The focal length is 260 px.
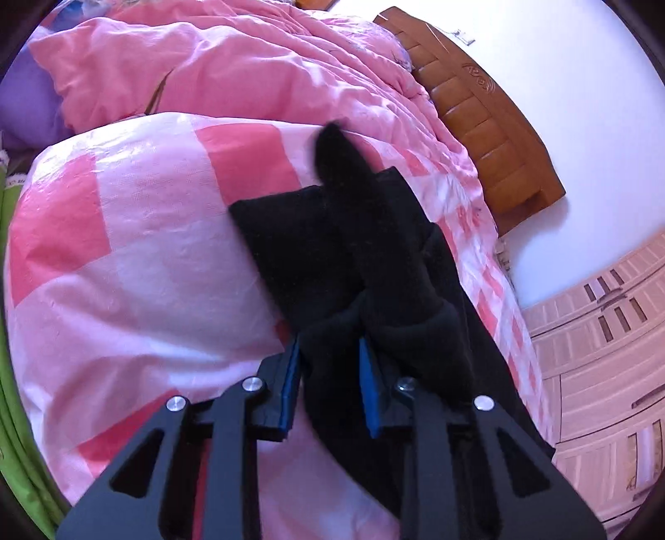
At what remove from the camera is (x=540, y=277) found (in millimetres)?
1359

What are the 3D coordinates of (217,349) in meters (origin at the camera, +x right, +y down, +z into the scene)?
(-0.042, 0.028, 0.088)

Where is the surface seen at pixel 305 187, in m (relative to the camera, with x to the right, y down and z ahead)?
(-0.014, -0.051, 0.141)

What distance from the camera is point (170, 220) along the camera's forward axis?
0.286ft

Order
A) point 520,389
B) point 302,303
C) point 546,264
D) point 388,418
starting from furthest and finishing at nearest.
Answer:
point 546,264 > point 520,389 > point 302,303 > point 388,418

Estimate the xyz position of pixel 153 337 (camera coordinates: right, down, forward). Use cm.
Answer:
(-6.1, 2.2, 7.1)

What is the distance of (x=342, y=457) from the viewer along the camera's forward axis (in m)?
0.100

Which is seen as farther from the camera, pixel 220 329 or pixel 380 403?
pixel 220 329

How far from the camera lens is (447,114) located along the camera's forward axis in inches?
48.05

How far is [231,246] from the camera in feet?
0.336

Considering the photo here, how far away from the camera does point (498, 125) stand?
1.097 meters

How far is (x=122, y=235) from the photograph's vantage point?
0.238 ft

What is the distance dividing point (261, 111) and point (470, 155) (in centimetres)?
144.4

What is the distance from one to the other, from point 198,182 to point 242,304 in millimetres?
60

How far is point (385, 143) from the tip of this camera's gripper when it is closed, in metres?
0.214

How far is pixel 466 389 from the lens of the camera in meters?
0.068

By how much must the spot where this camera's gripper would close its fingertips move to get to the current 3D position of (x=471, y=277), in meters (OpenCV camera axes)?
(0.179, -0.031, 0.156)

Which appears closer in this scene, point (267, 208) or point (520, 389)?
point (267, 208)

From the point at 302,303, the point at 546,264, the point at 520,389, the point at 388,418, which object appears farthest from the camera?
the point at 546,264

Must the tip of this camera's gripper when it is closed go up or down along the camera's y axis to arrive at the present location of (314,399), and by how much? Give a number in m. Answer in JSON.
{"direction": "down", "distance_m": 0.020}

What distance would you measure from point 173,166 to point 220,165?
0.078ft

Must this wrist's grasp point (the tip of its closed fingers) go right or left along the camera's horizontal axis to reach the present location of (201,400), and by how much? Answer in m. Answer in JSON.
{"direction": "left", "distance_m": 0.047}

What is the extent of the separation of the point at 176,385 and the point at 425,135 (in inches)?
29.99

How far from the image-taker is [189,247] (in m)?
0.089

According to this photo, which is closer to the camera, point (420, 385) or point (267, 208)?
point (420, 385)

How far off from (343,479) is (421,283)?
0.103m

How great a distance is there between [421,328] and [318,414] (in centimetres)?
6.0
